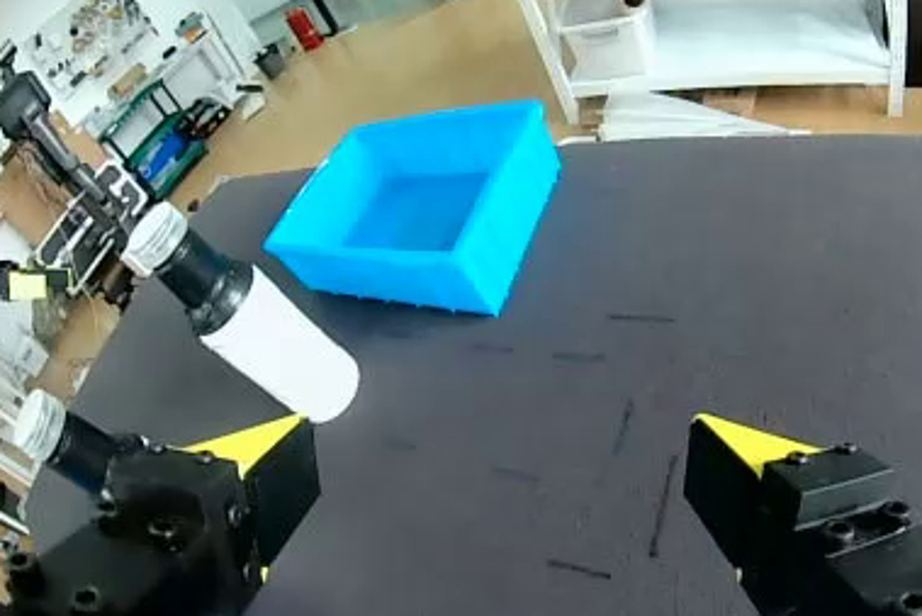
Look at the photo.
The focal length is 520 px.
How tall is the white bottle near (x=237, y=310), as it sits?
19.5 centimetres.
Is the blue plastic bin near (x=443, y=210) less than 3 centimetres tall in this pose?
No.
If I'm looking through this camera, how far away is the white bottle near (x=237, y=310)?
27.9 centimetres.
